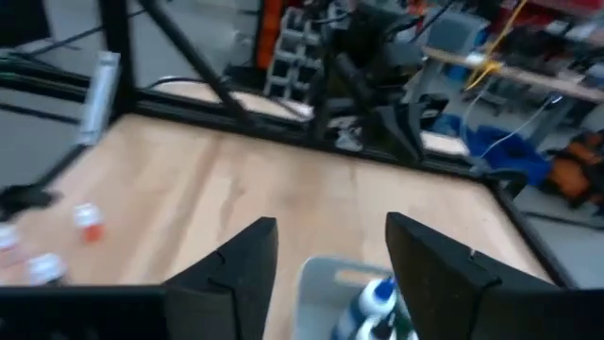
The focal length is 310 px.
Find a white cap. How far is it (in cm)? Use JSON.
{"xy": [47, 264], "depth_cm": 27.5}
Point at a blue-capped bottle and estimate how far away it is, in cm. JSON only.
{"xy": [374, 303], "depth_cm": 25.4}
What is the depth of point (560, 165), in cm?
228.0
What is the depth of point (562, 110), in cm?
240.6
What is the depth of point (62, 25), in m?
2.814
